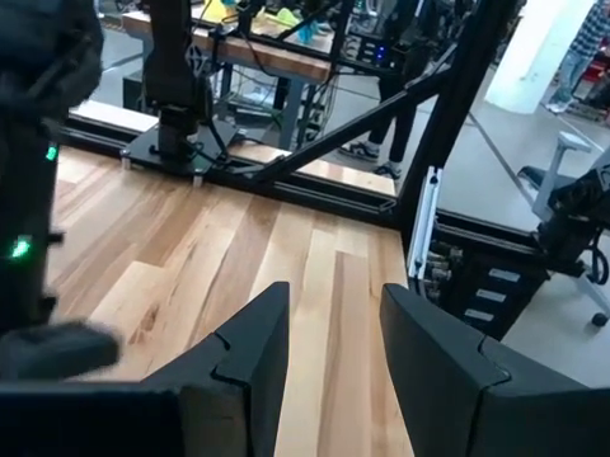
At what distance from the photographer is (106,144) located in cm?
56.0

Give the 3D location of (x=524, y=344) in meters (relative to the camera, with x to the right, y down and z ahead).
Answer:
(0.783, 0.416, 1.455)

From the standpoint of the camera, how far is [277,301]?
0.090 metres

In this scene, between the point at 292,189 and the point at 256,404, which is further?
the point at 292,189

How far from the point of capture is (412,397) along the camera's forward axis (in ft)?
0.276

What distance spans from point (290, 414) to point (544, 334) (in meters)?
1.534

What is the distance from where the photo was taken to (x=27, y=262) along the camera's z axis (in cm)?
19.5

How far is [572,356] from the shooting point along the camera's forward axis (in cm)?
146.1

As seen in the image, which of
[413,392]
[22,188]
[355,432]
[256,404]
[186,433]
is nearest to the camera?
[186,433]

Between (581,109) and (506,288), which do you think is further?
(581,109)

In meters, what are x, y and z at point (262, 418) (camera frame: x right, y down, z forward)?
(-0.007, 0.032, 0.068)

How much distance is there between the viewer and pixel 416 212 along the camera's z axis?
549 mm

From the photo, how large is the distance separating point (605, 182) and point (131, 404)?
0.653 m

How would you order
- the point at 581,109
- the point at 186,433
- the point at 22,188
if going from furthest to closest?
the point at 581,109 → the point at 22,188 → the point at 186,433

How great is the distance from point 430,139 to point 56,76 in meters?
0.424

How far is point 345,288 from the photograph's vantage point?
445mm

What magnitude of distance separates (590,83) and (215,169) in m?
4.664

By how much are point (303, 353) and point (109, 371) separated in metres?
0.156

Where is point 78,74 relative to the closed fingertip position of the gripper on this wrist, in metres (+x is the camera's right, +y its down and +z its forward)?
(-0.118, -0.093, 0.085)

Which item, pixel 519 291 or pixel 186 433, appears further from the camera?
pixel 519 291

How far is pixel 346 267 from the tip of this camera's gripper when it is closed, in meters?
0.369

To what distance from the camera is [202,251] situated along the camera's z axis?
17.45 inches

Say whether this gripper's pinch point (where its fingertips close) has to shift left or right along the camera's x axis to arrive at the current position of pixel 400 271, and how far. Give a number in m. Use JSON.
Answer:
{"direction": "right", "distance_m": 0.104}

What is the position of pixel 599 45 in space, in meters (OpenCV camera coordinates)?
(2.748, -1.717, 3.812)

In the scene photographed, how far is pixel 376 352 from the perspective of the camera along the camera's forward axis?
38.3 cm

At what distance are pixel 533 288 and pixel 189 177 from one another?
0.510 meters

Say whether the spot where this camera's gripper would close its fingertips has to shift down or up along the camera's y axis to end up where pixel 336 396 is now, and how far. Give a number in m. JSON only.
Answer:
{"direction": "down", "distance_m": 0.118}
